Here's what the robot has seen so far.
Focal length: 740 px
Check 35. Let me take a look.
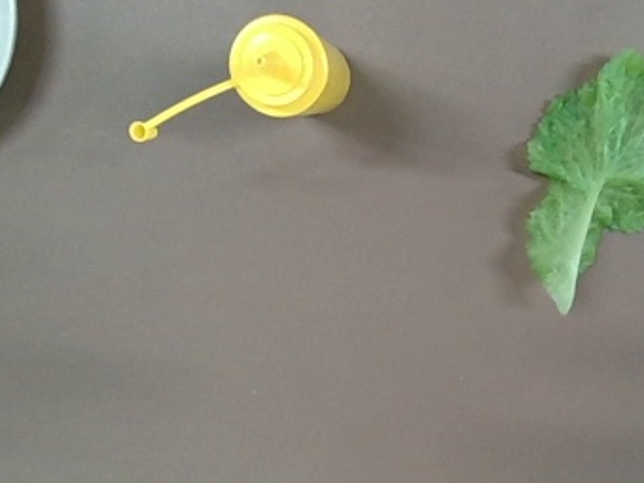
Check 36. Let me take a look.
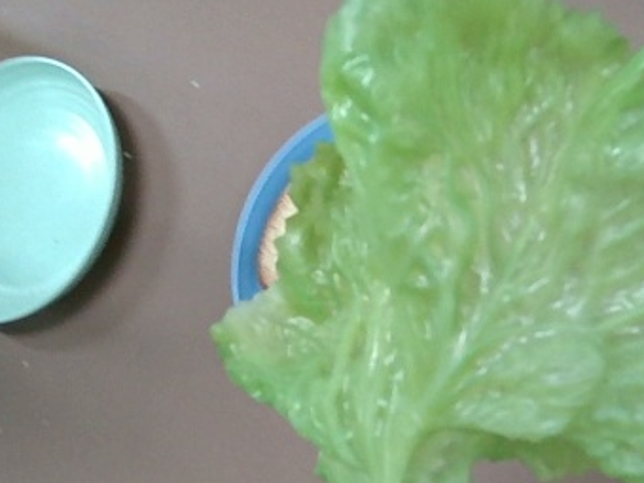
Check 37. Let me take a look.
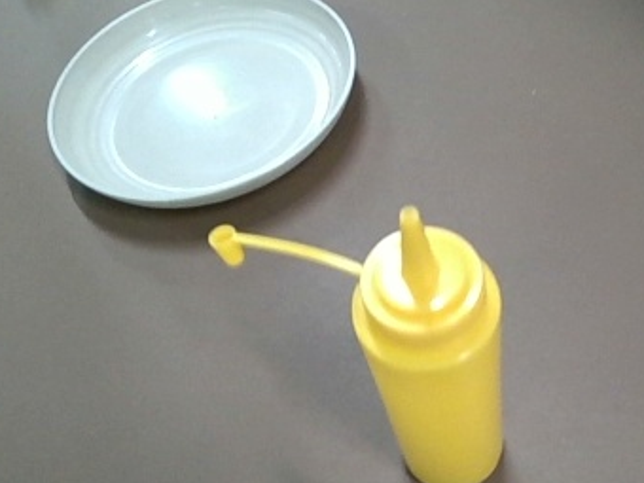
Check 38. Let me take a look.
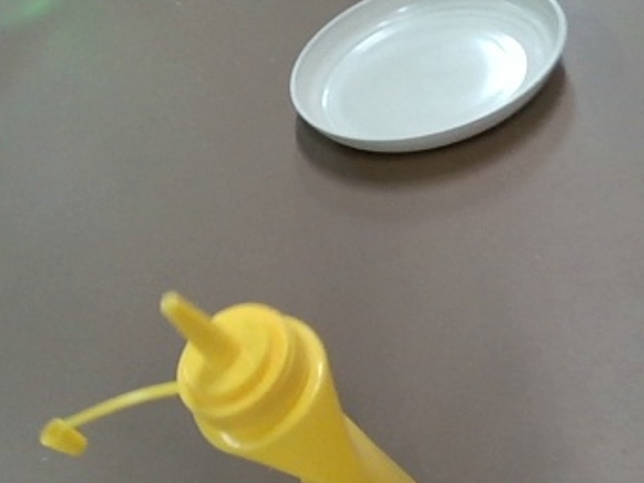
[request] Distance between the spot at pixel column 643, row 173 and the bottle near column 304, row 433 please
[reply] 28.8 centimetres
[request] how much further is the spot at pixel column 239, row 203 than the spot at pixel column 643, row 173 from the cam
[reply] 10.7 centimetres
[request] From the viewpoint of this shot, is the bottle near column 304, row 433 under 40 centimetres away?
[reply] yes
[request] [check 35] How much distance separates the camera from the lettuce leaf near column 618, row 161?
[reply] 46.7 centimetres
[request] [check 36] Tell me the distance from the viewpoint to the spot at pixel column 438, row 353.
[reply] 13.0 centimetres
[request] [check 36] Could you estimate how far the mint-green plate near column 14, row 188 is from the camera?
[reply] 58.9 centimetres
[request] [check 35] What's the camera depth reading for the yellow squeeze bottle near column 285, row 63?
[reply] 35.8 centimetres
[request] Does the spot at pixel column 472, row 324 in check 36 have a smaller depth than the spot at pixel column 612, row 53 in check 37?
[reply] yes
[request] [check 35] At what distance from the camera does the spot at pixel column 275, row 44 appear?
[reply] 35.7 centimetres
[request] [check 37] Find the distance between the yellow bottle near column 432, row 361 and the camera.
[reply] 21.9 centimetres
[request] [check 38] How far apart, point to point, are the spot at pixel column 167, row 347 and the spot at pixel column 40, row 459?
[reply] 9.0 centimetres
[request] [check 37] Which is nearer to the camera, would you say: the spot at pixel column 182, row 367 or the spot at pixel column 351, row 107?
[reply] the spot at pixel column 182, row 367
